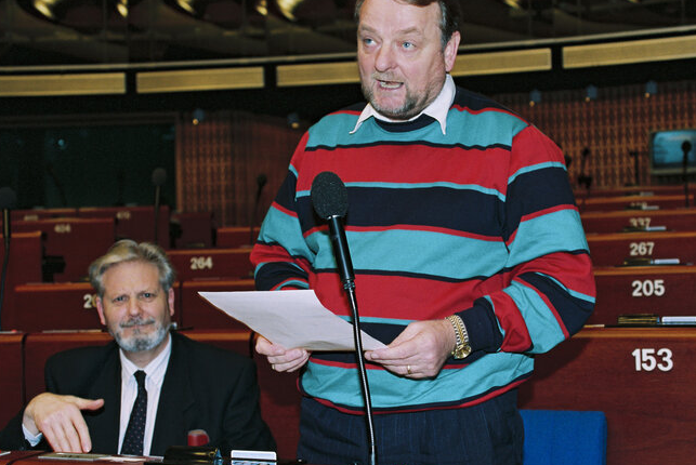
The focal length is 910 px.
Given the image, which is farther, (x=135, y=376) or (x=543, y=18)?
(x=543, y=18)

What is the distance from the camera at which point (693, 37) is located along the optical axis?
1305 centimetres

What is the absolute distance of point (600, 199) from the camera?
919 centimetres

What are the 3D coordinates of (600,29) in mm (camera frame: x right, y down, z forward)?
(3809, -3065, 13754)

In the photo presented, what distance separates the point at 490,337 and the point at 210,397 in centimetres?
143

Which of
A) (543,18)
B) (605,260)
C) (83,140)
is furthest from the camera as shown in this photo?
(83,140)

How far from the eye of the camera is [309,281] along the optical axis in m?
1.88

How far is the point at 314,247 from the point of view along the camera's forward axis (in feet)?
6.04

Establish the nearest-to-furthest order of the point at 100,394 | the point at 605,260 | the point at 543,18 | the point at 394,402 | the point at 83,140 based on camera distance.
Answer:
the point at 394,402 → the point at 100,394 → the point at 605,260 → the point at 543,18 → the point at 83,140

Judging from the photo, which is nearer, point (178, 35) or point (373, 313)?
point (373, 313)

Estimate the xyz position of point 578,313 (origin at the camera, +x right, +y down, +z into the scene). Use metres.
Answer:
(0.40, 0.14, 1.59)

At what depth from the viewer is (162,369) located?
294cm

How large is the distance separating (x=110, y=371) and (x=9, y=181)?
14737 millimetres

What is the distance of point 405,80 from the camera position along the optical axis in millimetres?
1686

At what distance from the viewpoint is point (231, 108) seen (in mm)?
15117

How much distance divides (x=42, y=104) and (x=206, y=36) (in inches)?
114

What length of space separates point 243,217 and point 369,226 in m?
14.5

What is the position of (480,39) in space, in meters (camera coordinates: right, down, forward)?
(2.06, -3.01, 14.24)

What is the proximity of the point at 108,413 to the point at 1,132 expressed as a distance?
15.0m

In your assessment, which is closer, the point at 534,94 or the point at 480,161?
the point at 480,161

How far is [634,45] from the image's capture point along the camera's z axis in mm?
13502

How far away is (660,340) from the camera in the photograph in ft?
9.18

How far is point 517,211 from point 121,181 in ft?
47.9
